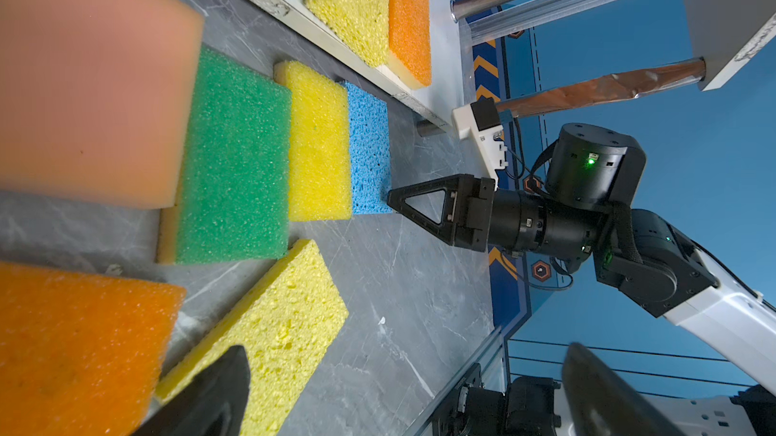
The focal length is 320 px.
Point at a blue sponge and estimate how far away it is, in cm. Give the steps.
Position in the image: (369, 135)
Edges: (364, 91), (374, 213)
Apparent size = sqrt((374 - 364)**2 + (213 - 91)**2) = 122 px
Physical size ~ 11.9 cm
Depth = focal length * physical size / apparent size = 320 * 11.9 / 122 = 31.2 cm
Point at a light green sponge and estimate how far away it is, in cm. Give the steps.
Position in the image: (226, 221)
Edges: (221, 261), (233, 61)
Apparent size = sqrt((233 - 221)**2 + (261 - 61)**2) = 200 px
Physical size ~ 11.4 cm
Depth = focal length * physical size / apparent size = 320 * 11.4 / 200 = 18.2 cm
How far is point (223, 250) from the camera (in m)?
0.18
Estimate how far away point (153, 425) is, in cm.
6.4
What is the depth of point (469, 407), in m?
0.48
